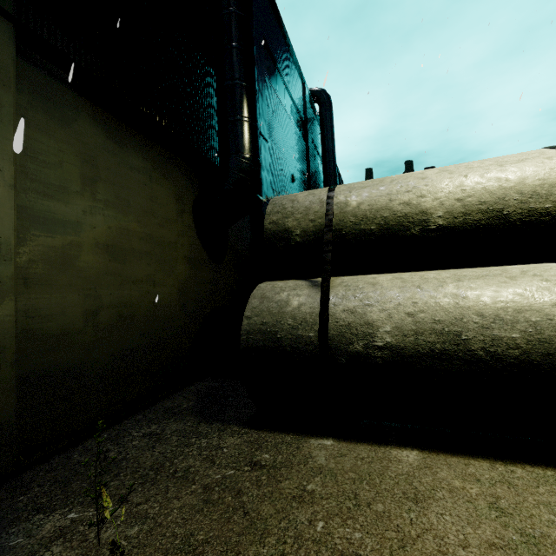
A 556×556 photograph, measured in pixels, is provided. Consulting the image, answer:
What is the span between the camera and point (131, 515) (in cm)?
232

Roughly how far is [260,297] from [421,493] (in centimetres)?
278

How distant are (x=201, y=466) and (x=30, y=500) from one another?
4.95 feet

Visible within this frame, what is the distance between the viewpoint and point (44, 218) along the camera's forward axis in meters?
3.57

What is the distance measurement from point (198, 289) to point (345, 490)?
4.94 meters

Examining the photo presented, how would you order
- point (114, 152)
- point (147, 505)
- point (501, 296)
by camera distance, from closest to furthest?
point (147, 505) < point (501, 296) < point (114, 152)

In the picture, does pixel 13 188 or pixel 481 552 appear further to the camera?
pixel 13 188

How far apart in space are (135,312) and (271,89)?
38.6 ft

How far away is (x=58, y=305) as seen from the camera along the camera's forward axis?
12.0ft

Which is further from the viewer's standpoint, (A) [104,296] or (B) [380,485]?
(A) [104,296]

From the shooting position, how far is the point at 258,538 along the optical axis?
2043 mm

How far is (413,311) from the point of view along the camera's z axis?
322 cm

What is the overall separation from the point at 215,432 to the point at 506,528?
2974 mm

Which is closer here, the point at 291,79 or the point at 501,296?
the point at 501,296

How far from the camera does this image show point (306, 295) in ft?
12.7

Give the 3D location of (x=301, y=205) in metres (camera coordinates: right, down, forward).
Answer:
(0.40, -1.25, 4.80)

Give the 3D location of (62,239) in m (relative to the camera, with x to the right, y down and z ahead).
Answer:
(-2.91, -0.52, 3.75)

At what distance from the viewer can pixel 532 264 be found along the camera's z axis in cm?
353

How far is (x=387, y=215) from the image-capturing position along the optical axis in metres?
4.17

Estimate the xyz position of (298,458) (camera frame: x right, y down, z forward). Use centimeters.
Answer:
(22, 194, 299)

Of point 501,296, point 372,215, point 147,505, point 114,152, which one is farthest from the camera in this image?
point 114,152

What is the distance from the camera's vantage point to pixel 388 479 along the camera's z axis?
260cm

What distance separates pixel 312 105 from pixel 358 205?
19351 mm
